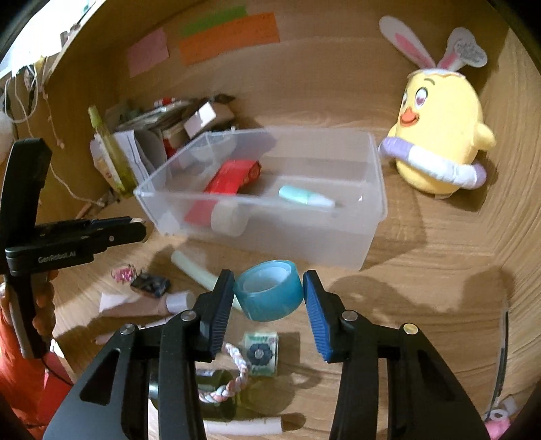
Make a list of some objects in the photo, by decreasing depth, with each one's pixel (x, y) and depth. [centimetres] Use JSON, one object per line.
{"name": "yellow-green bottle", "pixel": [124, 179], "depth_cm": 36.0}
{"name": "clear plastic bin", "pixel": [343, 166], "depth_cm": 26.9}
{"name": "pink hair clip", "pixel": [122, 275], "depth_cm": 22.2}
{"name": "white tube", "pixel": [208, 280], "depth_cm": 18.7}
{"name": "white tube", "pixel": [114, 305], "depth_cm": 17.8}
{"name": "braided rope ring", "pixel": [234, 386], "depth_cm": 9.0}

